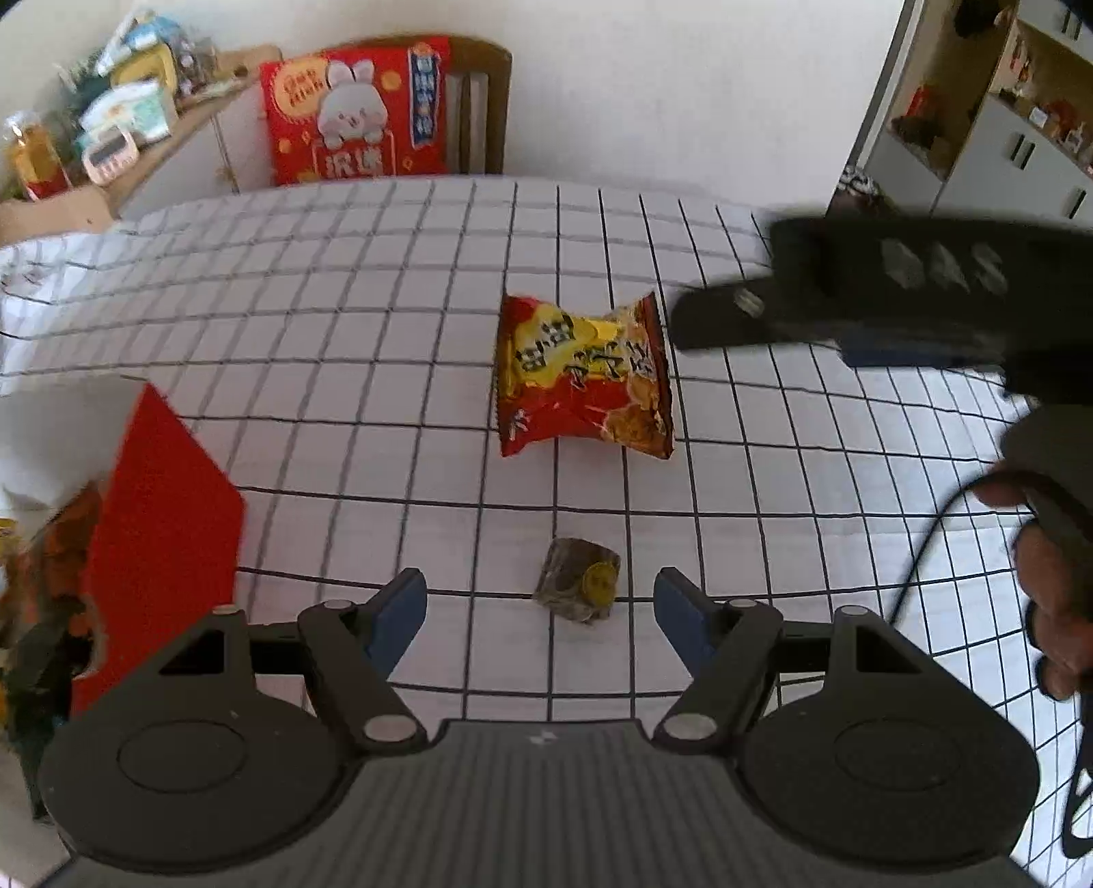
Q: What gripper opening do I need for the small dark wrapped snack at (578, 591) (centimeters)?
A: 3.5 centimeters.
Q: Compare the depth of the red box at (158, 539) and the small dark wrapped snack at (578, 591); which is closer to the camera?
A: The red box.
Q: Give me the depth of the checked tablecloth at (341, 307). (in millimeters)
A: 330 millimeters.
